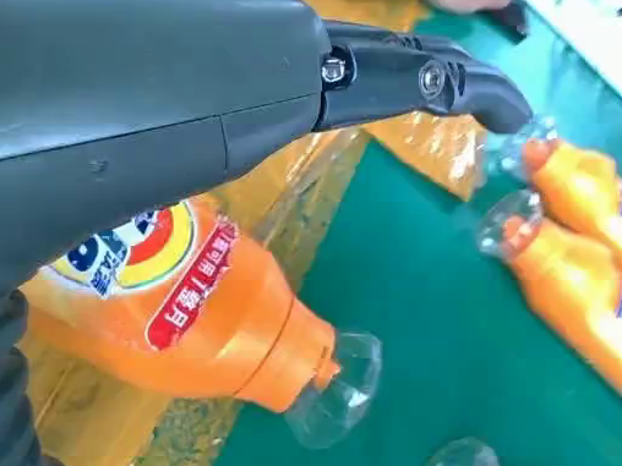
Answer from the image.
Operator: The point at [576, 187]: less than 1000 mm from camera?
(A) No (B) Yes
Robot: (B)
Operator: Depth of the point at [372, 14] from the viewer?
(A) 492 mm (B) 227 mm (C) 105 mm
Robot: (A)
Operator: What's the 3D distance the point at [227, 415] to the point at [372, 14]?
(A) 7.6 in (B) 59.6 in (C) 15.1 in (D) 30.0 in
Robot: (C)
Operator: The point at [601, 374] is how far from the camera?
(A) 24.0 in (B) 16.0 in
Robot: (B)
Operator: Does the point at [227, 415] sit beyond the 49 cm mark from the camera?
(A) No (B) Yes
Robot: (A)
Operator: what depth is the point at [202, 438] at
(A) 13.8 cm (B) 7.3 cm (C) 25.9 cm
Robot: (C)
